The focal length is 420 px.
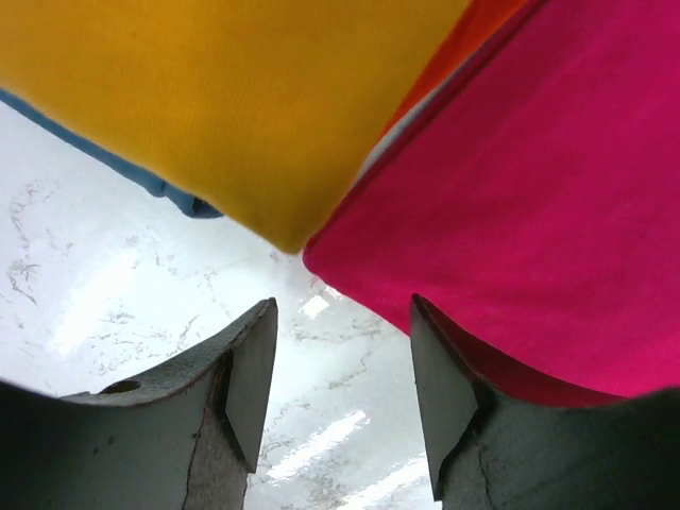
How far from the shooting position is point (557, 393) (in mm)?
68

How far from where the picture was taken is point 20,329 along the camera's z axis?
0.18 m

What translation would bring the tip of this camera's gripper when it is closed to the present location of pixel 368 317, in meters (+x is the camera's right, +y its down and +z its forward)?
(0.011, 0.006, 0.022)

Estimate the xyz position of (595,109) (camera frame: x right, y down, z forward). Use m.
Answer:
(0.079, -0.047, 0.131)

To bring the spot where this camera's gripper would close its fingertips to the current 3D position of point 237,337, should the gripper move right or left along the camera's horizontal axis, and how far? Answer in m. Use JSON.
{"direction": "left", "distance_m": 0.026}

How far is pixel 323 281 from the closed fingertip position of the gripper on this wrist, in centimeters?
1.8

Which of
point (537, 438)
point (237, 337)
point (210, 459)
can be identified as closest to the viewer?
point (537, 438)

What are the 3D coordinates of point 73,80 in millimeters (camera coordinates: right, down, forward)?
(-40, -26, 61)

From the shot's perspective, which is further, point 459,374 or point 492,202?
point 492,202

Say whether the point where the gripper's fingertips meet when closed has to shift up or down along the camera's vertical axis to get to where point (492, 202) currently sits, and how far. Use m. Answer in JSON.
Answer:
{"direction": "up", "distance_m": 0.038}

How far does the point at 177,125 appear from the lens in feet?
0.21

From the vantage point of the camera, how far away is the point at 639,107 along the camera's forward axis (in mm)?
130

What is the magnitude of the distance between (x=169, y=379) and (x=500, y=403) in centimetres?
5.9

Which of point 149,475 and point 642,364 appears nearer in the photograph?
point 149,475

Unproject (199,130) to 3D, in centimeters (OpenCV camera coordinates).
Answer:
(-2.3, -1.9, 6.4)

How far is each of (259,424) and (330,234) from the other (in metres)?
0.07

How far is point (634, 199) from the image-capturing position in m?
0.14

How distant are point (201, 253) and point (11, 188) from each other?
0.07 m

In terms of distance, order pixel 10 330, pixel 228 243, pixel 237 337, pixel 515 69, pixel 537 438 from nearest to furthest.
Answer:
pixel 537 438
pixel 237 337
pixel 515 69
pixel 228 243
pixel 10 330

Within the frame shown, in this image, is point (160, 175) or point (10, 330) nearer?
point (160, 175)

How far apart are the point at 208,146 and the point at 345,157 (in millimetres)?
22

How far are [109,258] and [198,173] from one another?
114 millimetres

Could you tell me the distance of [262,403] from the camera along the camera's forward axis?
123 mm

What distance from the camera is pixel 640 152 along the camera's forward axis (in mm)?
136

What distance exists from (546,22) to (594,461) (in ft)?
0.40

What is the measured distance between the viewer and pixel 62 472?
0.04 metres

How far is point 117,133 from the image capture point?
69 millimetres
